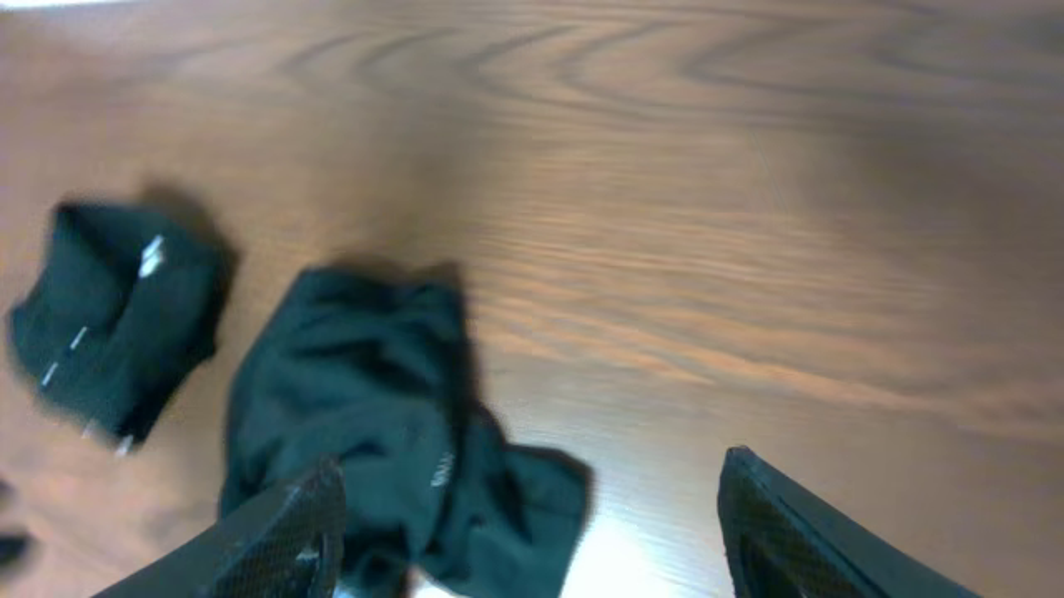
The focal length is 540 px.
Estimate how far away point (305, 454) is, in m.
0.40
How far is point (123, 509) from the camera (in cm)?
51.2
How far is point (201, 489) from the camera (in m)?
0.49
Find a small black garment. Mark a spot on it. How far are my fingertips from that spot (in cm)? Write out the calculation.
Where the fingertips would meet: pixel (525, 494), depth ≈ 9.5 cm
Small black garment: pixel (467, 505), depth ≈ 38.9 cm
Forward = object depth − fingertip depth = 38.9 − 9.5 = 29.4 cm
Right of the fingertips ≈ -4.2 cm
Down from the fingertips ≈ 11.7 cm
Total distance = √(forward² + right² + down²) = √(29.4² + (-4.2)² + 11.7²) = 31.9 cm
